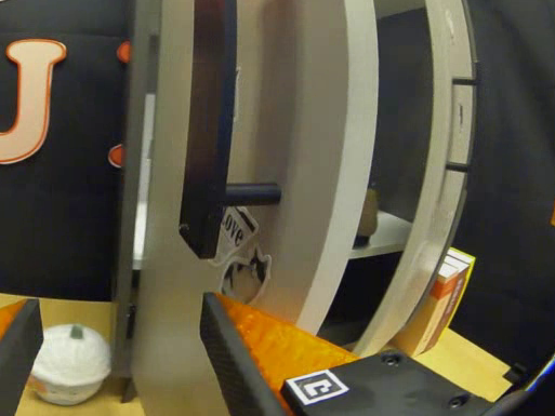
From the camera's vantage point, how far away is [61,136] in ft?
1.909

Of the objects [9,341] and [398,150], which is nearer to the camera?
[9,341]

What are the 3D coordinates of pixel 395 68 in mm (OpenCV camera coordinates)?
(276, -297, 655)

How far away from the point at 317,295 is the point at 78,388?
43.2 centimetres

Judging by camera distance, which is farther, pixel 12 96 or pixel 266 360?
pixel 12 96

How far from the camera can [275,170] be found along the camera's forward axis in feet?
0.526

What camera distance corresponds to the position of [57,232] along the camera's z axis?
64.9cm

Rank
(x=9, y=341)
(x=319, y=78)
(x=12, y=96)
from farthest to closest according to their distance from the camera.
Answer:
1. (x=12, y=96)
2. (x=319, y=78)
3. (x=9, y=341)

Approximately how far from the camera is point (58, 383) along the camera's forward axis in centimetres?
34.9

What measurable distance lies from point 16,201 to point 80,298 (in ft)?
1.077

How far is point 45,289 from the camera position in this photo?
2.250 feet

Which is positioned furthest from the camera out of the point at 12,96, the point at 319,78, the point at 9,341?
the point at 12,96

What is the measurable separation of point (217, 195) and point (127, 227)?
23.4 centimetres

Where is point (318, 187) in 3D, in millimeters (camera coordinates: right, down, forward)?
(16, -8, 137)

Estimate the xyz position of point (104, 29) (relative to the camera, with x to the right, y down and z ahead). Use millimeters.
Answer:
(-327, -416, 550)

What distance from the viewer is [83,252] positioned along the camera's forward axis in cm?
69.5

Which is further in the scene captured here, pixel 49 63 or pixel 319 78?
pixel 49 63

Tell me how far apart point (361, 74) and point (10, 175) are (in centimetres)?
72.4

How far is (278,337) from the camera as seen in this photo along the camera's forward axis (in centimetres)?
12.2

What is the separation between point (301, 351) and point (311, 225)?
55mm

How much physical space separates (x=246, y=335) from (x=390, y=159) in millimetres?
654

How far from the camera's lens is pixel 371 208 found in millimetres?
475

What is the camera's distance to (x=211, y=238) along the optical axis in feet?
0.483
